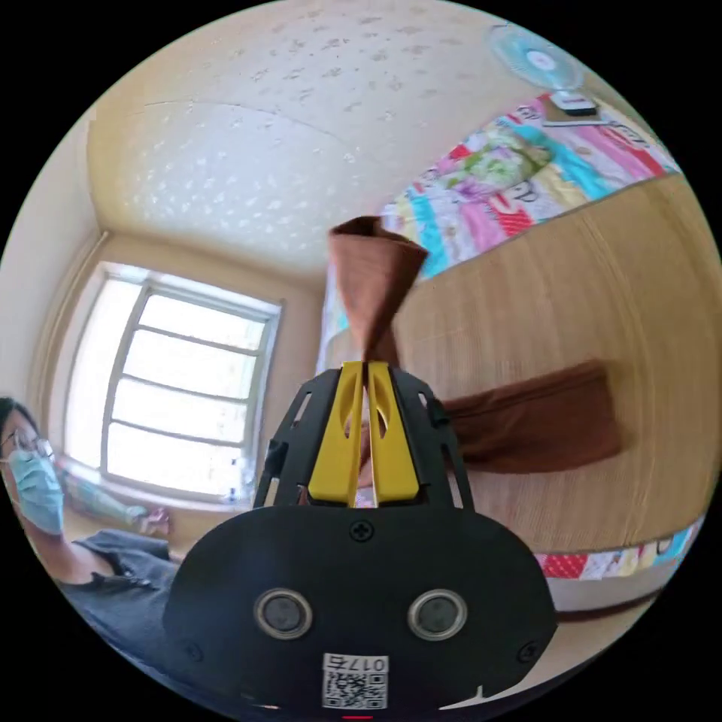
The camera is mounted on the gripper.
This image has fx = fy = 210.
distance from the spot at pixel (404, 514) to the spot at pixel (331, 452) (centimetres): 3.3
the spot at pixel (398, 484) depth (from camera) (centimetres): 6.2
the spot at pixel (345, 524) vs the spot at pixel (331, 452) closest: spot at pixel (345, 524)
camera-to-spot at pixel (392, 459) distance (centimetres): 6.9
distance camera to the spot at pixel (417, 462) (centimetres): 6.8
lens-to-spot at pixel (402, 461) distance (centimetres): 6.8
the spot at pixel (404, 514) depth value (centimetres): 4.8
